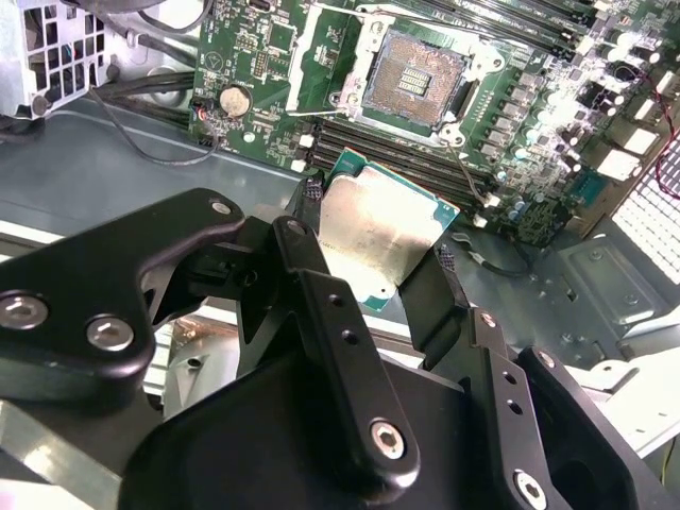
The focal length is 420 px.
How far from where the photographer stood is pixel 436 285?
0.464 ft

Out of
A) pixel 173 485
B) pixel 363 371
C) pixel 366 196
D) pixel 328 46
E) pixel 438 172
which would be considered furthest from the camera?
pixel 438 172

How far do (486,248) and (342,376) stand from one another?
28.5 centimetres

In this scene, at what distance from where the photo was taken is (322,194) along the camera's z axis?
5.84 inches

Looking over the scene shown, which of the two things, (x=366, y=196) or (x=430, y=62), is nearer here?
(x=366, y=196)

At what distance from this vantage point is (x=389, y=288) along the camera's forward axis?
6.29 inches

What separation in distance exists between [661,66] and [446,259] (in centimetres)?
24.0

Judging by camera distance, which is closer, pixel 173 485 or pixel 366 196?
pixel 173 485

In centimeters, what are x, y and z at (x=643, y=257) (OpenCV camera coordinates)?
(19.3, 0.4, 26.3)

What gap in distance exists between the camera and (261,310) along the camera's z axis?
10.7cm

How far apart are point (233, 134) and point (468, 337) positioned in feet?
0.823

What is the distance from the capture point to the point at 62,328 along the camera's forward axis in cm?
6.1

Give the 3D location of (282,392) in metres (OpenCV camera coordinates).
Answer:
(-0.010, 0.025, 0.073)

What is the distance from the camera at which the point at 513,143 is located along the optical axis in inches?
12.09

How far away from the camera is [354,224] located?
148 mm

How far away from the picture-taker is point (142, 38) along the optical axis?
28.7 centimetres

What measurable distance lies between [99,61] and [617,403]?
0.392 meters

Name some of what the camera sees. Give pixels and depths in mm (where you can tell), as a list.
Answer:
- cpu cover [322,58]: 278 mm
- thin wire lever [471,183]
